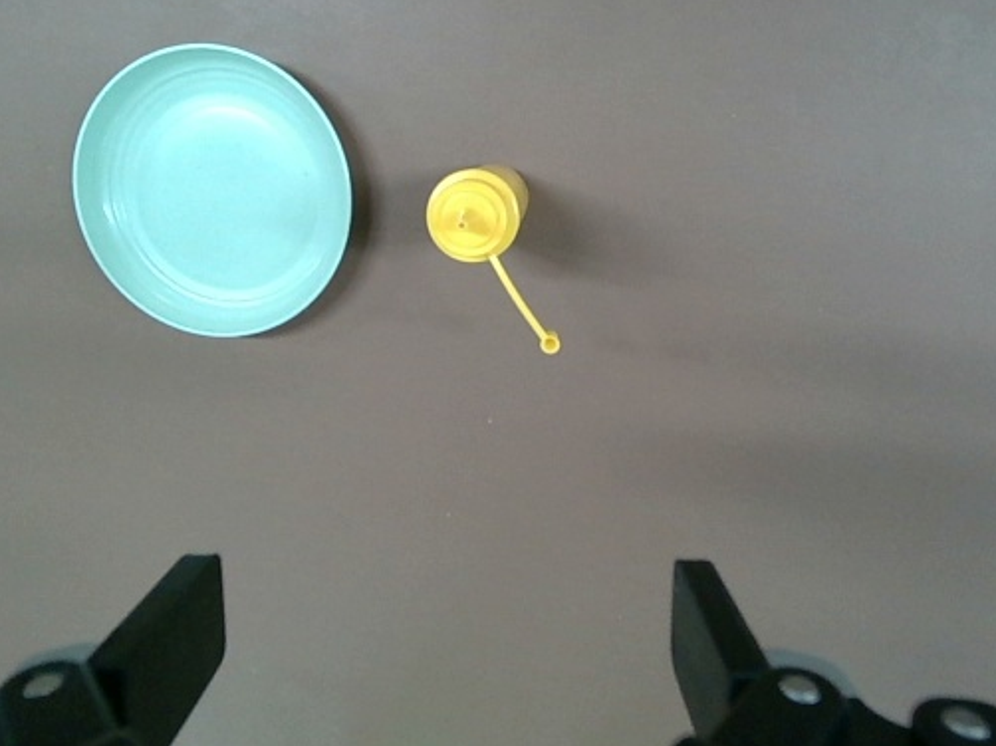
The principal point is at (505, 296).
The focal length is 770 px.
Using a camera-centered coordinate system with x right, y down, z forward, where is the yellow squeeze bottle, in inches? (-0.6, -1.7, 15.0)
